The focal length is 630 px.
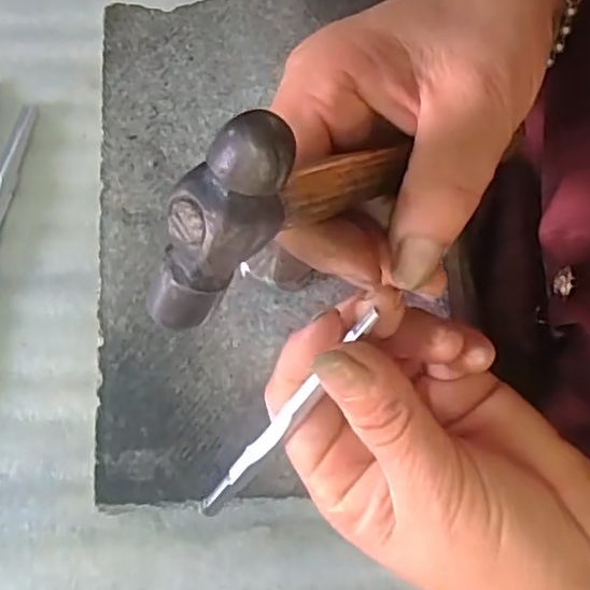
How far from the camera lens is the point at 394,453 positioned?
19.1 cm

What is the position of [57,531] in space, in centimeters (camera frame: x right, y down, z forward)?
(-10.8, 10.5, 30.0)

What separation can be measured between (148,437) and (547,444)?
14.7 cm

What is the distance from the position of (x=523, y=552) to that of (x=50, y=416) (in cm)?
21.7

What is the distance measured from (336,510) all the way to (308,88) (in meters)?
0.134

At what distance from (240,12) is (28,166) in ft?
0.468

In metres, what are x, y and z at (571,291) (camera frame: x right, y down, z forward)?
(0.104, -0.003, 0.242)

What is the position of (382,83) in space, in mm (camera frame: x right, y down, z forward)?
(25, -60, 172)

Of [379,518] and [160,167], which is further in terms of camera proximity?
[160,167]

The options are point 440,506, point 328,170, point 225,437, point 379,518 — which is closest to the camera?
point 328,170

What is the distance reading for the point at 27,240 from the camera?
32.6cm

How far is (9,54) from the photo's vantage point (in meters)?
0.344

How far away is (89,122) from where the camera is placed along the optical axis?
13.43 inches

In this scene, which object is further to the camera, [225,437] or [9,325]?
[9,325]

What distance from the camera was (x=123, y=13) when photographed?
29.4 cm

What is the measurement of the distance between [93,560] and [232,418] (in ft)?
0.336

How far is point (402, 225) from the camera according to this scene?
17.9cm

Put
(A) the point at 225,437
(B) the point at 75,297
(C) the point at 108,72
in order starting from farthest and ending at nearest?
(B) the point at 75,297 > (C) the point at 108,72 > (A) the point at 225,437

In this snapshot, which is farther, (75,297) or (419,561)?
(75,297)

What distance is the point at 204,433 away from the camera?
0.259 m

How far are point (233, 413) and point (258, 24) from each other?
186mm

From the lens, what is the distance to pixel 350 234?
17.5cm

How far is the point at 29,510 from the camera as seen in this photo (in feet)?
0.984
